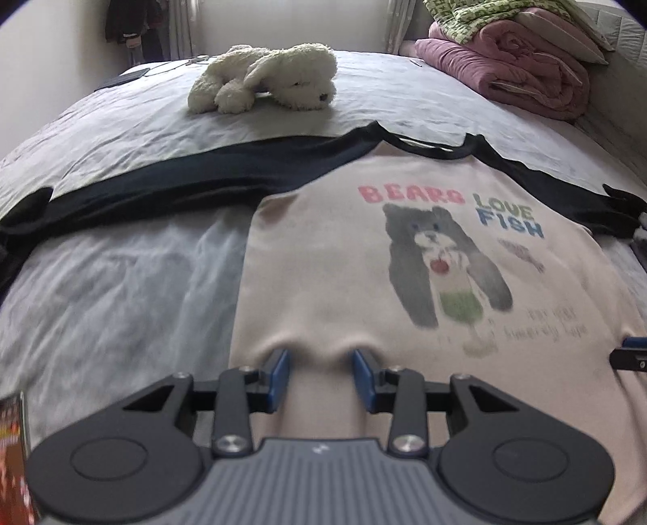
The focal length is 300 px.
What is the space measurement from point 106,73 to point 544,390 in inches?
106.04

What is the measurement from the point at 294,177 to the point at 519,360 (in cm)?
24.4

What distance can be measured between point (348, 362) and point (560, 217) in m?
0.32

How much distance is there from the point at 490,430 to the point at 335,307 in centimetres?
13.1

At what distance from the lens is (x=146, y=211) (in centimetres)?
24.1

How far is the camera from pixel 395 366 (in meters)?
0.16

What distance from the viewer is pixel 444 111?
0.50 m

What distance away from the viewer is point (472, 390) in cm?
8.7

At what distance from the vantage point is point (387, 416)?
141 mm

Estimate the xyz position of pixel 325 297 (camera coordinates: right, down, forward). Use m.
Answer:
(0.003, 0.008, 0.190)

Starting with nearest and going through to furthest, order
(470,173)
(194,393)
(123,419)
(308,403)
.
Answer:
(123,419) < (194,393) < (308,403) < (470,173)

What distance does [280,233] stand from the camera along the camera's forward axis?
0.23m

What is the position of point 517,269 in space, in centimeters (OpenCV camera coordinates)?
(16.5, -1.2, 21.3)

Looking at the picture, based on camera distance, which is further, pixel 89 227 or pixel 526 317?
pixel 89 227

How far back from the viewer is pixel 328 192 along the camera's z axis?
0.856 feet

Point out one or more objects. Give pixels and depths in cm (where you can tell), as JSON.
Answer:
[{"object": "beige raglan shirt", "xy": [335, 259], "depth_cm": 21.1}, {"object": "lit phone", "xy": [13, 456]}, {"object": "white plush dog", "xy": [267, 76], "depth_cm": 38.7}]

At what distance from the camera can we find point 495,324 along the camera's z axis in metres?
0.18

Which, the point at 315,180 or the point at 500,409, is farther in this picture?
the point at 315,180
